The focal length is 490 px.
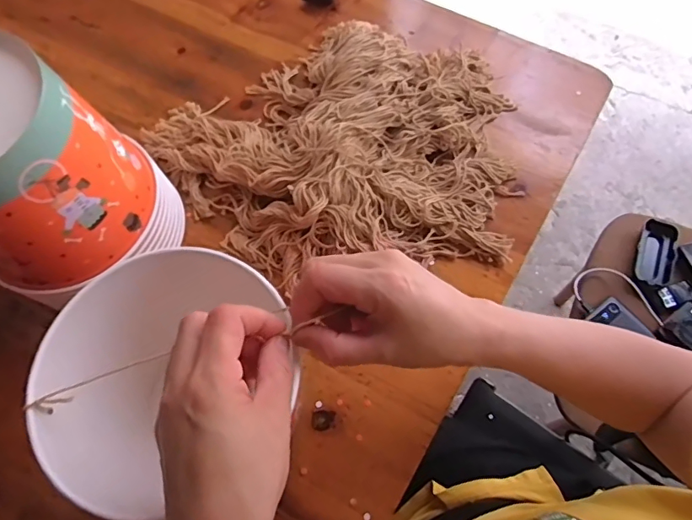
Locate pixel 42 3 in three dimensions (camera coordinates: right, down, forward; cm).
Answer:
(-38.3, -32.4, 63.3)

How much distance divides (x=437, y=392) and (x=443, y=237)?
0.14 meters

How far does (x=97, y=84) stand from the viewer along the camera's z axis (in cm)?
57.6

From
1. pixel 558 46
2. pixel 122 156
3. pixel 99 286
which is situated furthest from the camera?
pixel 558 46

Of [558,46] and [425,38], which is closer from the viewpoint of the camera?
[425,38]

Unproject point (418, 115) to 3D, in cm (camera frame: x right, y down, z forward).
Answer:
(7.3, -14.6, 48.8)

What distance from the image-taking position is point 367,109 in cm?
47.9

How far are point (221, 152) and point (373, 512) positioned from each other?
0.36 meters

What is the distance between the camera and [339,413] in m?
0.41

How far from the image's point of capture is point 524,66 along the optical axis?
1.796ft

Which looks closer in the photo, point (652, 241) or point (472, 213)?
point (472, 213)

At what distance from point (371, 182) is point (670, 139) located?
3.973 ft

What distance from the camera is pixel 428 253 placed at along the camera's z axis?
45.8 centimetres

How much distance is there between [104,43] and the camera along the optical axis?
60.4 centimetres

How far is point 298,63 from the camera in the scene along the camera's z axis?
0.56m

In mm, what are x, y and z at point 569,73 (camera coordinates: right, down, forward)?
(248, -206, 529)

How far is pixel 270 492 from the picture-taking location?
0.767 feet

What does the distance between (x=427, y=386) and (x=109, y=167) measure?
0.31 m

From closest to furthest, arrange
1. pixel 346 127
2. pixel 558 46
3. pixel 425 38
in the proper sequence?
pixel 346 127
pixel 425 38
pixel 558 46

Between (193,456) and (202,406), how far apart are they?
0.02 metres

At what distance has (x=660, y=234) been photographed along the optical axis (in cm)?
75.4

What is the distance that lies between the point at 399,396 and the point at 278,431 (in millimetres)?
189

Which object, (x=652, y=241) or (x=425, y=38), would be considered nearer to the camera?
(x=425, y=38)
